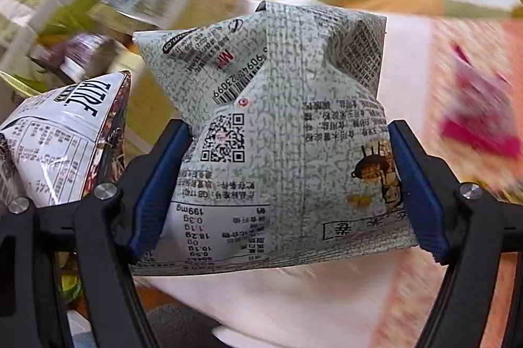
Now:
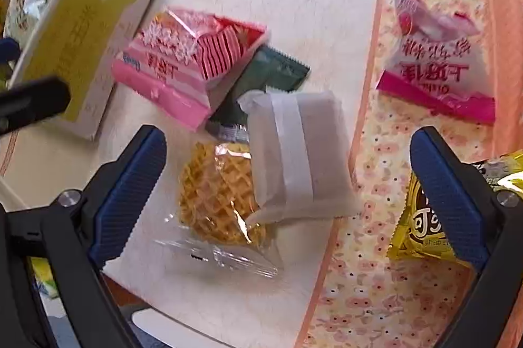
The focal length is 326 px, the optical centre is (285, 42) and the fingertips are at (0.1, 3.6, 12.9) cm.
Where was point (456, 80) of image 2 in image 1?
[496, 126]
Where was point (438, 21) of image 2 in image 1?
[485, 81]
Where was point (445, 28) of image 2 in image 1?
[490, 86]
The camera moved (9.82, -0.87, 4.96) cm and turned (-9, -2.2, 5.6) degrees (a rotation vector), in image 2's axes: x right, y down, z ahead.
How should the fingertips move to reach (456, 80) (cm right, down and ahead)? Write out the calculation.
In image 1: (496, 126)
Lens distortion: too large to triangulate
Depth ≈ 22.2 cm
Right of the camera ≈ 13.0 cm
Down from the camera ≈ 2.9 cm
From the fingertips = (right, down, depth) - fingertips = (13.0, 2.9, 22.2) - (0.1, 3.6, 12.9) = (12.9, -0.7, 9.3) cm
Would the fingertips close on that exact spot? no
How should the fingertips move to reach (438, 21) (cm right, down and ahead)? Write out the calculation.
In image 1: (485, 81)
Lens distortion: too large to triangulate
Depth ≈ 21.9 cm
Right of the camera ≈ 11.2 cm
Down from the camera ≈ -1.5 cm
From the fingertips = (right, down, depth) - fingertips = (11.2, -1.5, 21.9) - (0.1, 3.6, 12.9) = (11.1, -5.1, 9.0) cm
Would the fingertips close on that exact spot? no
